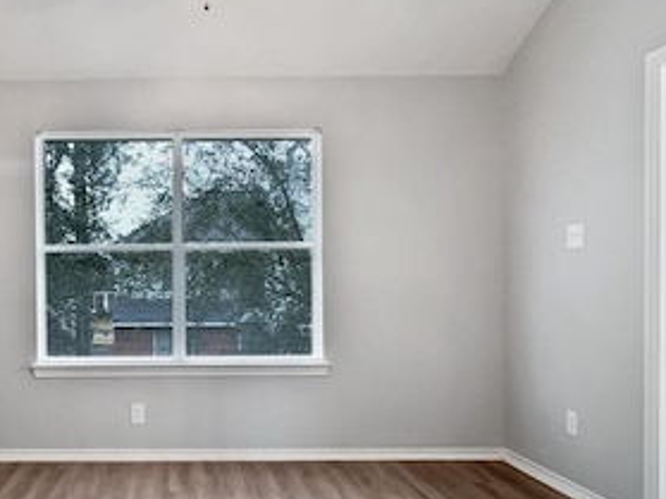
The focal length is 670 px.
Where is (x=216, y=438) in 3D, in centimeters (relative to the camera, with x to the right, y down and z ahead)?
(-76, 122, 418)

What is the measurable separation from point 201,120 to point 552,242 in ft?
7.18

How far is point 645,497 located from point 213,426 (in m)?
2.28

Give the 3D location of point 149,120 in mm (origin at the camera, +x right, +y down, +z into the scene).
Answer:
(-1202, -829, 4249)

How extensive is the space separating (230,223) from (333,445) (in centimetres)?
159

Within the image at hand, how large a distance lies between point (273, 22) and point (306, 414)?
94.7 inches

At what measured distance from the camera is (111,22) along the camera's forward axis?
3.84m

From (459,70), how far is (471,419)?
2.22 metres

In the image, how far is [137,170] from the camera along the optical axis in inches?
168

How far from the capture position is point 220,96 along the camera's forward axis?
437cm

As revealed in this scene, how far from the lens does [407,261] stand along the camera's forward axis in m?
4.58

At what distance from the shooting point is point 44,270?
406 centimetres

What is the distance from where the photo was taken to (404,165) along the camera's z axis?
462cm

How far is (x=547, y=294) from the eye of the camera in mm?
4190

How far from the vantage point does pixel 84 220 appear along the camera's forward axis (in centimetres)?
418

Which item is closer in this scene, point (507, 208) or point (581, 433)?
point (581, 433)

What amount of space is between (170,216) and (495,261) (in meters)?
2.11

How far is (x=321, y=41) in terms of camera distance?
14.0ft

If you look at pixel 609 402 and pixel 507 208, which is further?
pixel 507 208

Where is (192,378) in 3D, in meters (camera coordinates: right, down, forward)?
(-0.92, 0.84, 4.19)

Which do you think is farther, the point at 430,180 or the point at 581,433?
the point at 430,180
